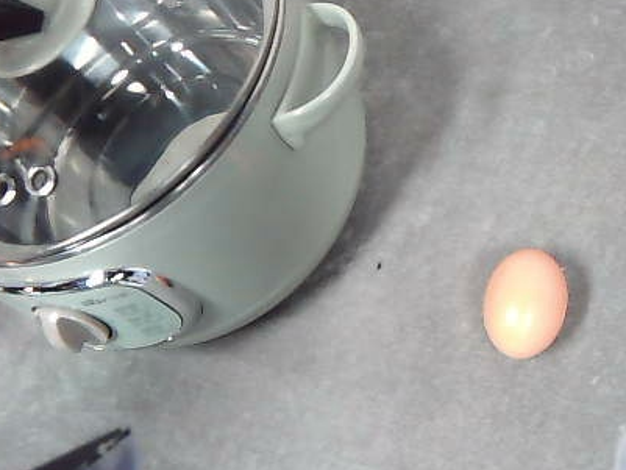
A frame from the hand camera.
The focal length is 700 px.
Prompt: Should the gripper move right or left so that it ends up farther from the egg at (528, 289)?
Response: Left

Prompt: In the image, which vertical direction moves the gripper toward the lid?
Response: Up

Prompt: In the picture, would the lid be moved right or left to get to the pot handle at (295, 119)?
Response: Right

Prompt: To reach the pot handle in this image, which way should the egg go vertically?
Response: Up

